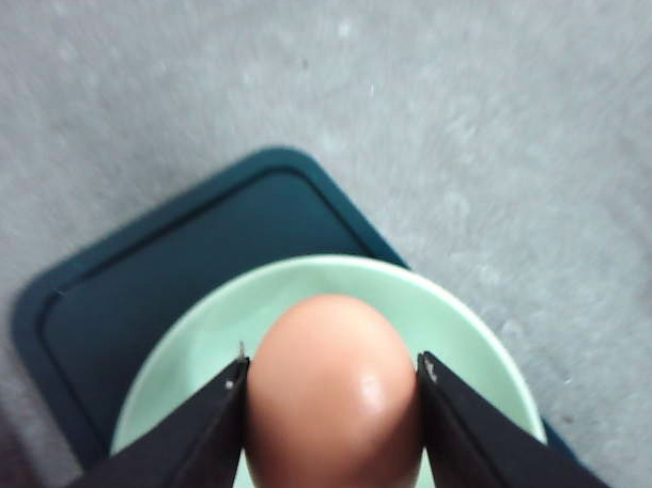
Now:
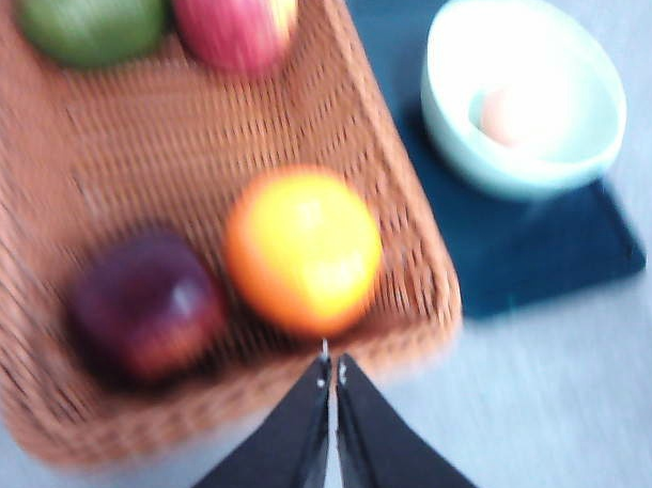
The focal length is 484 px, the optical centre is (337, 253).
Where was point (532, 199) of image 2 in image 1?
out of view
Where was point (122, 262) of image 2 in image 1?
out of view
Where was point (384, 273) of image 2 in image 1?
out of view
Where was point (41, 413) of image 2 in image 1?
out of view
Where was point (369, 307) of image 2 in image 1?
out of view
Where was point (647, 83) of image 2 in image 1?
[556, 176]
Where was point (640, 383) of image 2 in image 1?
out of view
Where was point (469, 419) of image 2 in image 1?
out of view
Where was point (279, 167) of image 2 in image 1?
out of view
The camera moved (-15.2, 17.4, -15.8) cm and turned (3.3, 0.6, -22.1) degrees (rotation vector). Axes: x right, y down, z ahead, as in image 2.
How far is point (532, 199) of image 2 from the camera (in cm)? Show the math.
In image 1: out of view, so can't triangulate
Depth ≈ 35.3 cm
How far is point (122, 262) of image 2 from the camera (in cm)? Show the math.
In image 1: out of view, so can't triangulate
Depth ≈ 19.5 cm
